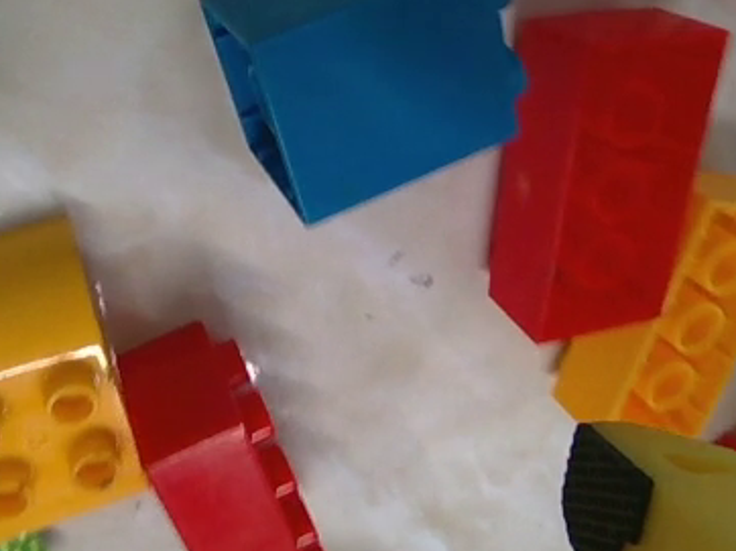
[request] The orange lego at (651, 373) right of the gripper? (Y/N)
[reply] Y
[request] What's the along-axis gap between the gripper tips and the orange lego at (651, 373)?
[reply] Around 0.075 metres
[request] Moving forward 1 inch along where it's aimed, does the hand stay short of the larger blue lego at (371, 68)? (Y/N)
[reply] Y
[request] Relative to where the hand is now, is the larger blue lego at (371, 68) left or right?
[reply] Right
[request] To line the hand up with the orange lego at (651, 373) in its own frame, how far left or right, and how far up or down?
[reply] Right 0.087 metres and down 0.051 metres
